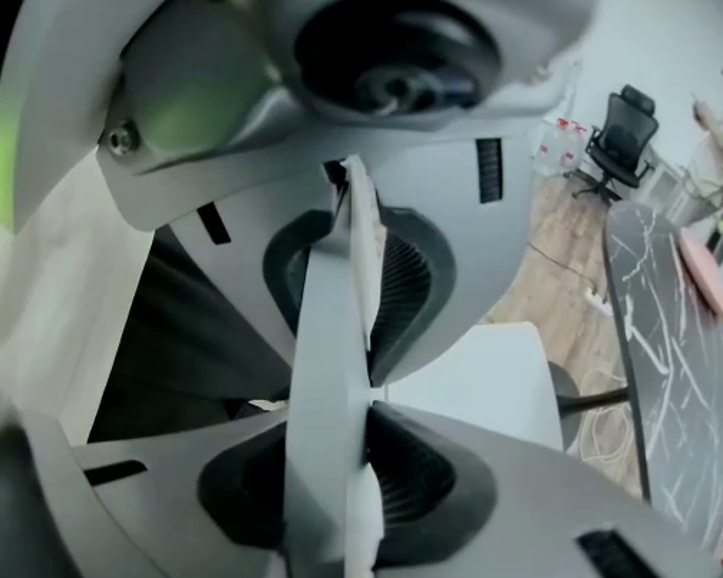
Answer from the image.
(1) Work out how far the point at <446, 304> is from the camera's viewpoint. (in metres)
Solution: 0.079 m
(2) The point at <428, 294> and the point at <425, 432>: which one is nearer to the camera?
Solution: The point at <425, 432>
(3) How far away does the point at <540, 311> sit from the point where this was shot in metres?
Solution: 0.915 m
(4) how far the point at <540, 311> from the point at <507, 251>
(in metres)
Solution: 1.202 m
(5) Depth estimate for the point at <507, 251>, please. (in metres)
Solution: 0.066 m
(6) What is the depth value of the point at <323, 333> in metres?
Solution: 0.063 m
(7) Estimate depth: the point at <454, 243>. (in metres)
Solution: 0.065 m
